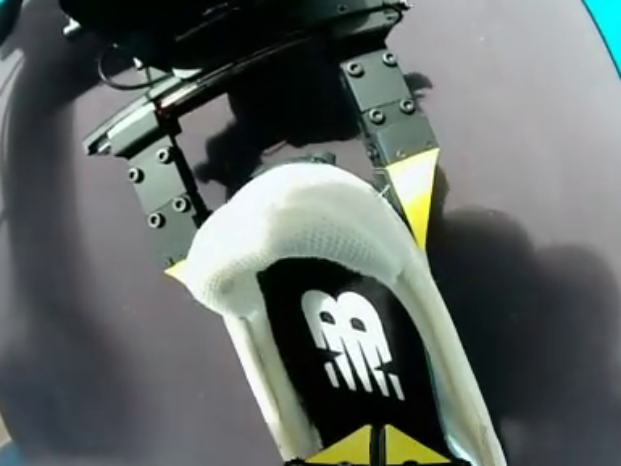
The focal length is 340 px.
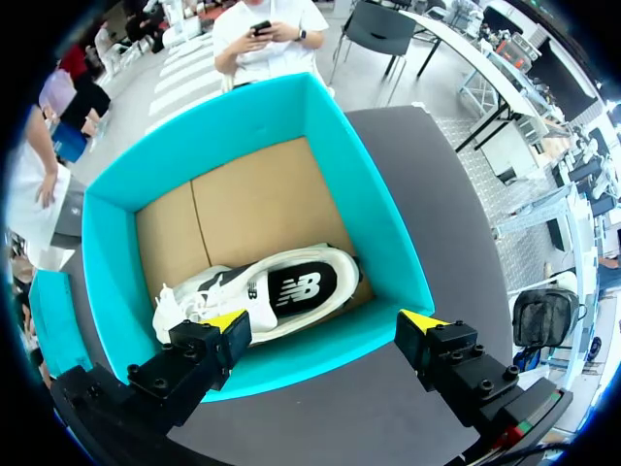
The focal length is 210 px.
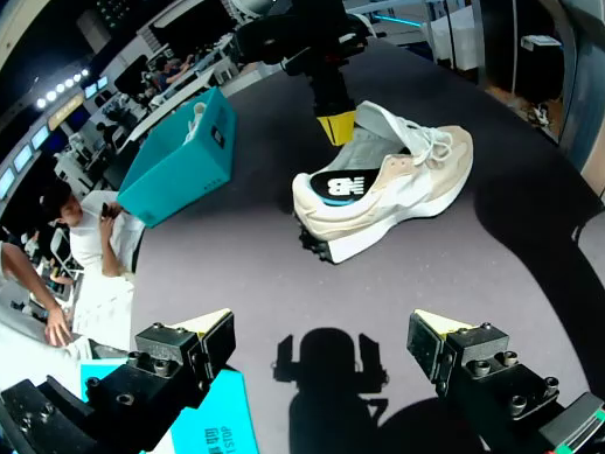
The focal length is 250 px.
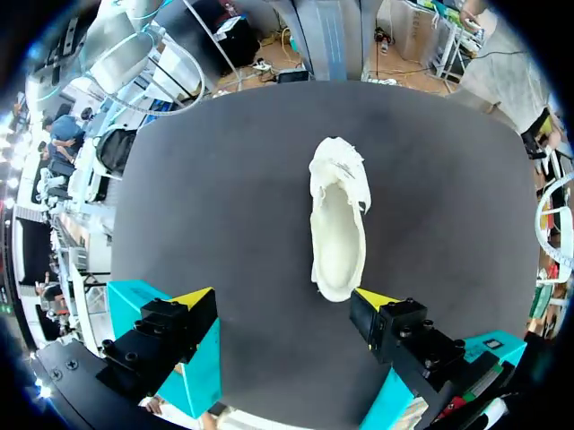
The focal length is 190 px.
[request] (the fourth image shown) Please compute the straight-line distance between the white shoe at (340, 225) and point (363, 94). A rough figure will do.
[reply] 0.36 metres
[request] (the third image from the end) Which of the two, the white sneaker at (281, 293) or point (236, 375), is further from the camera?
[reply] The white sneaker at (281, 293)
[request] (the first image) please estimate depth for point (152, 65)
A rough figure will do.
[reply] 0.11 metres
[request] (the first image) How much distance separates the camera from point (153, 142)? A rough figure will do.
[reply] 0.12 metres
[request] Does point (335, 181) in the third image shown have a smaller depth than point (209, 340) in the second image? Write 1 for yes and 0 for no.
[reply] 0
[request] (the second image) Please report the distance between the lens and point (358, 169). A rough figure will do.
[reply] 0.19 metres
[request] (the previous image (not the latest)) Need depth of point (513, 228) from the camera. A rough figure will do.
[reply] 0.24 metres
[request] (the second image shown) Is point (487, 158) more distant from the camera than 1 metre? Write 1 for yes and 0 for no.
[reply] 1
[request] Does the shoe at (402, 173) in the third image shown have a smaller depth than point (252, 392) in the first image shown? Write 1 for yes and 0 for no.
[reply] 0
